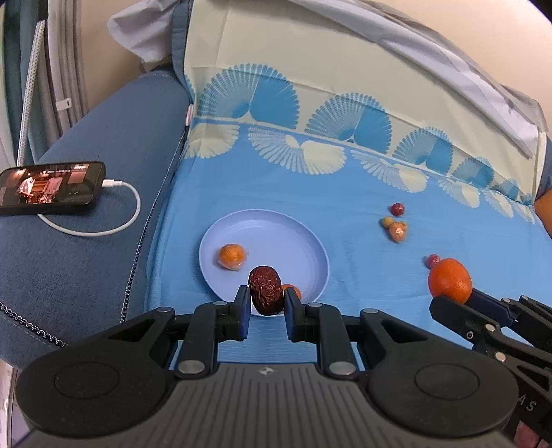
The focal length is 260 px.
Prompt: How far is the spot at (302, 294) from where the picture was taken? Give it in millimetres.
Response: 375 mm.

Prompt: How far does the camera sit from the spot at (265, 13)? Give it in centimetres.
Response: 46.8 cm, roughly.

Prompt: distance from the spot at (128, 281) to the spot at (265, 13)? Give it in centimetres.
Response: Best guess: 65.1 cm.

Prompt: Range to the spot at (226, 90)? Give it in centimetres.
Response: Somewhere near 57.2 cm.

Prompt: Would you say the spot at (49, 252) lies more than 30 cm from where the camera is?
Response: Nope.

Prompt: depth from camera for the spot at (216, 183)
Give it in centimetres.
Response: About 52.1 cm.

